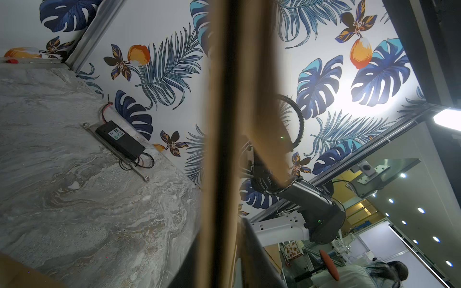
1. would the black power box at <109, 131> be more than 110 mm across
no
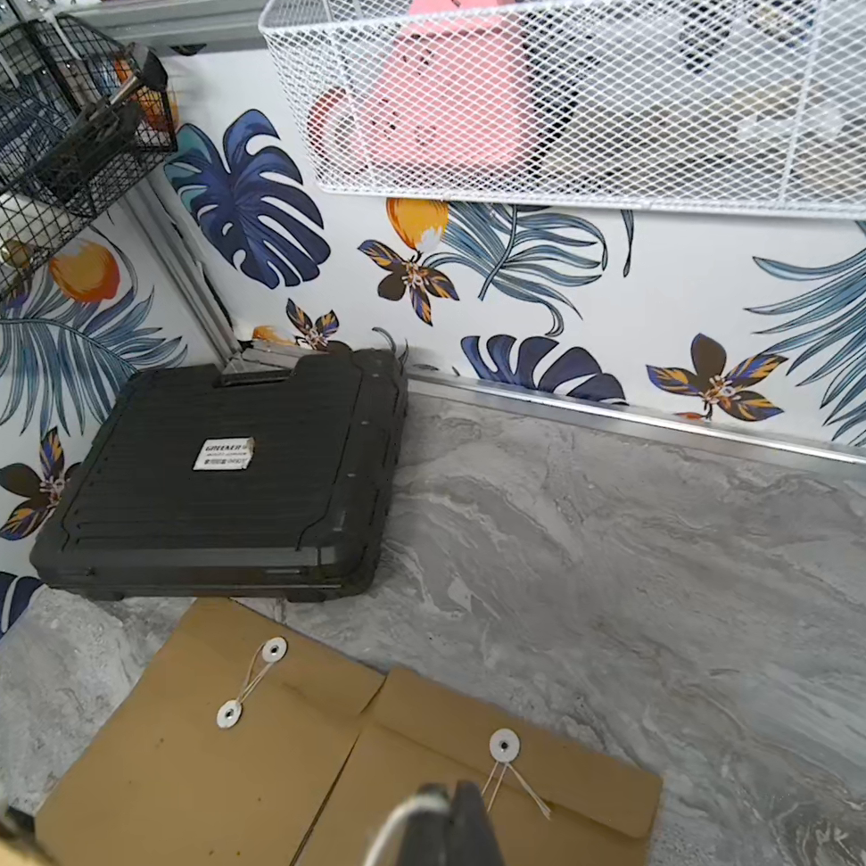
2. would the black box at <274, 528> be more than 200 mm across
yes
